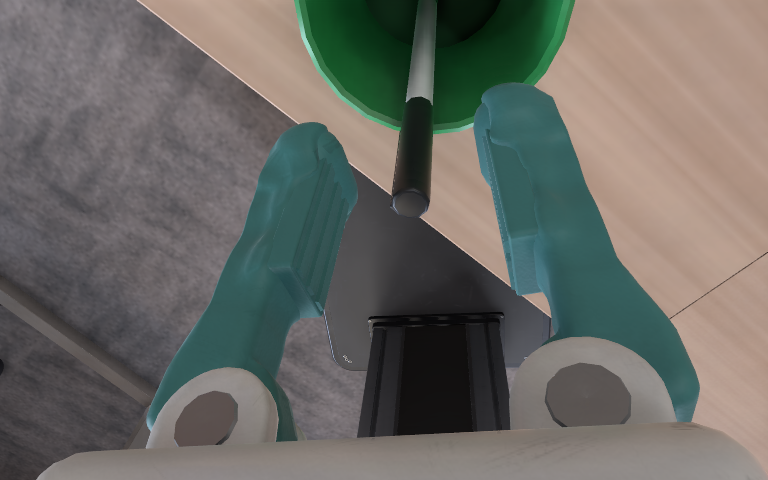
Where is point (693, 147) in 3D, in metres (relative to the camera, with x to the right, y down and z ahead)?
(0.147, -0.044, 0.258)

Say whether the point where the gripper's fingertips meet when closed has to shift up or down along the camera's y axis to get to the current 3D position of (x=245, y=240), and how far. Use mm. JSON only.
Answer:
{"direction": "down", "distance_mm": 20}

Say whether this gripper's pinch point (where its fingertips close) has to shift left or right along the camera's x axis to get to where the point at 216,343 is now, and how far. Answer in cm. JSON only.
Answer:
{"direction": "left", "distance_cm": 3.3}

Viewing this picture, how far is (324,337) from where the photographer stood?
1328mm

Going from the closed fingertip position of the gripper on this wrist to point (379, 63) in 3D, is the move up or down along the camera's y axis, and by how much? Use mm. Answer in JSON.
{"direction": "up", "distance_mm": 44}

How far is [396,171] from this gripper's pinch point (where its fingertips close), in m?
0.010

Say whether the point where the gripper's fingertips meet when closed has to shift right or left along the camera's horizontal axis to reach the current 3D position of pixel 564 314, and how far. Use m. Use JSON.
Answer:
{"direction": "right", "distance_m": 0.019}

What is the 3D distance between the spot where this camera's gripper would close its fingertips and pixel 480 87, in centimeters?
6.7

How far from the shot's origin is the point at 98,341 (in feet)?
4.588

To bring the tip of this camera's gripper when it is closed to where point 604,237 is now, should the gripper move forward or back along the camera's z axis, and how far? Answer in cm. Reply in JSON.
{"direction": "back", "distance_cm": 4.0}

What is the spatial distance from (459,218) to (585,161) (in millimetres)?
68

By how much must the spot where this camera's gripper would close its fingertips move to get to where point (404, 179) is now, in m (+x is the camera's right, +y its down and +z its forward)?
(-0.002, 0.006, 0.003)

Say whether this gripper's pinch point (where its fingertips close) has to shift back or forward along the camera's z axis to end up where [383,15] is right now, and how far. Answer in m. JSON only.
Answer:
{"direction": "forward", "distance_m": 0.113}

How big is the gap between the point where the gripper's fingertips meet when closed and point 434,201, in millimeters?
163

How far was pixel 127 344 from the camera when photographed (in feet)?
4.577

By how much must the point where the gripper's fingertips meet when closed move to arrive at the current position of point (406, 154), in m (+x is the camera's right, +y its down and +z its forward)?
(-0.001, -0.001, 0.011)

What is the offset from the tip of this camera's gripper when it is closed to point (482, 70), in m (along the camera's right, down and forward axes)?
(0.028, -0.039, 0.067)

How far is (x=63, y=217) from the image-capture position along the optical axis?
47.69 inches

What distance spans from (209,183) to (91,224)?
1.023 ft

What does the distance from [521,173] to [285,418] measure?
5.6 centimetres
